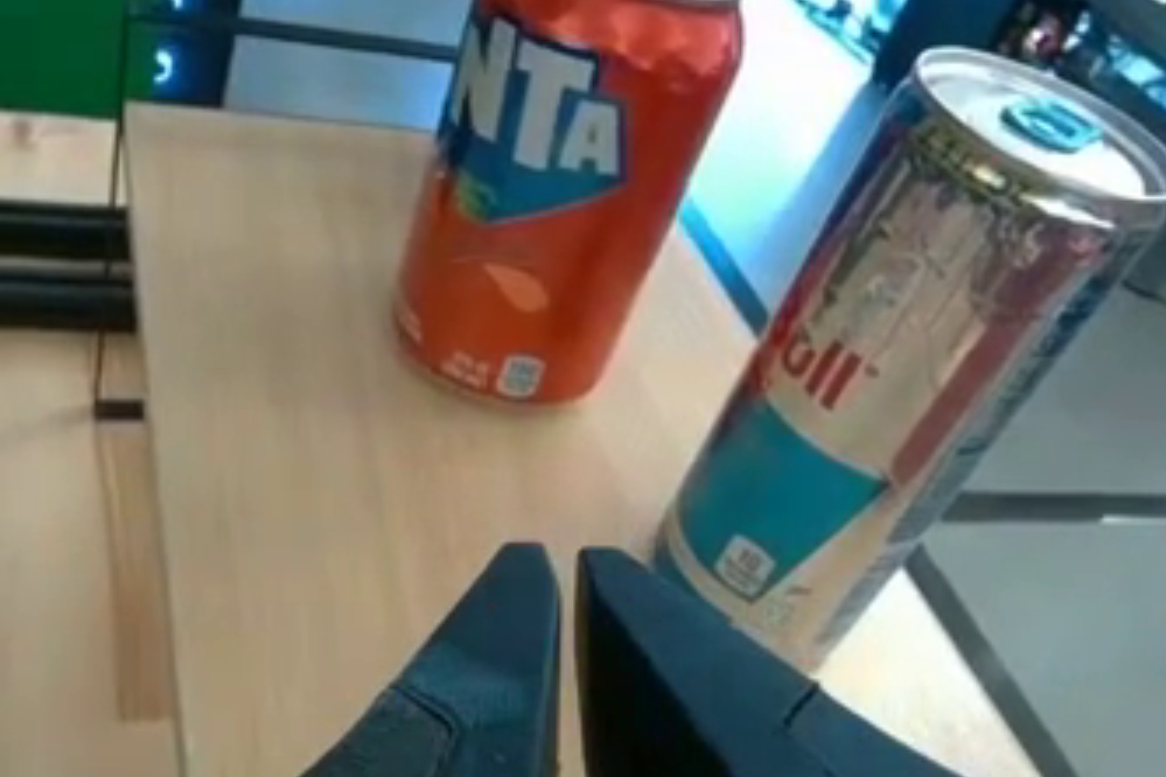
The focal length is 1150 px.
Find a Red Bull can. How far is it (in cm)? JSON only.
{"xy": [1013, 190], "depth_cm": 19.1}
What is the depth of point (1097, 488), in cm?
218.2
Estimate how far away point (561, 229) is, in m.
0.279
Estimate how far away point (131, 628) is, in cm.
40.4
